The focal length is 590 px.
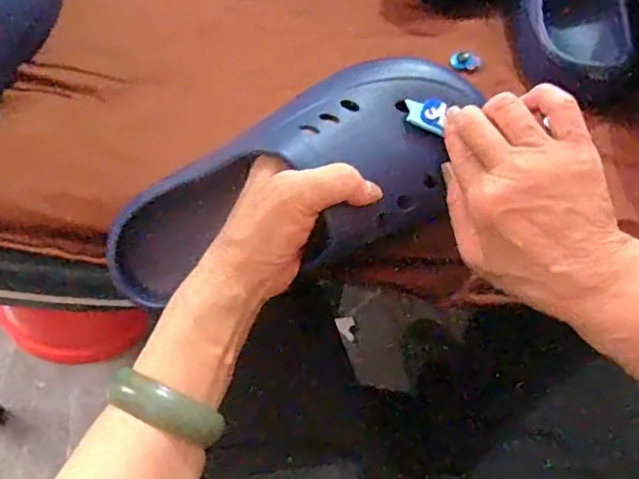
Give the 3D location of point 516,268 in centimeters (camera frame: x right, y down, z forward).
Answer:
(10.2, 1.5, 30.9)

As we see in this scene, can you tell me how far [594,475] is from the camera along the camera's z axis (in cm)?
38.2

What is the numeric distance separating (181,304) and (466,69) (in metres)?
0.327

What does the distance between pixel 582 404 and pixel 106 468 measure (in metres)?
0.310

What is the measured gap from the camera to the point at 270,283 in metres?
0.330

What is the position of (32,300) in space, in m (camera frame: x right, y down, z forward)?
(-0.299, 0.064, 0.609)

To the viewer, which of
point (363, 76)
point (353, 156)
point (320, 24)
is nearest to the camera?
point (353, 156)

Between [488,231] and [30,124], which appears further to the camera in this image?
[30,124]

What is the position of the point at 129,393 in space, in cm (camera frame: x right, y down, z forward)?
(-9.7, 7.9, 30.2)

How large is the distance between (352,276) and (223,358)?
0.411 ft

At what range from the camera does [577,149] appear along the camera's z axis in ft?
1.005

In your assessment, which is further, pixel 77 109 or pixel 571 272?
pixel 77 109

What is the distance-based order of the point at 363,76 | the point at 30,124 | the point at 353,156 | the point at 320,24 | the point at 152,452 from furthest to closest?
1. the point at 320,24
2. the point at 30,124
3. the point at 363,76
4. the point at 353,156
5. the point at 152,452

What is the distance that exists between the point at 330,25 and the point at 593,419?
0.377m

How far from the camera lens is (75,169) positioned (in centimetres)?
44.7

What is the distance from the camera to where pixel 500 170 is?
0.995 feet

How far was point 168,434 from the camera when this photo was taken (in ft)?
0.993

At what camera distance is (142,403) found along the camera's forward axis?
30.1 cm

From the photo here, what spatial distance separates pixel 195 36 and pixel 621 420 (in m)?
0.446

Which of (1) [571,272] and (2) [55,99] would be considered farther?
(2) [55,99]

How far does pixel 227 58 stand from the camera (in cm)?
49.9

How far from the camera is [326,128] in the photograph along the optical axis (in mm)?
347

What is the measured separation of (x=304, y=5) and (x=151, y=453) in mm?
402
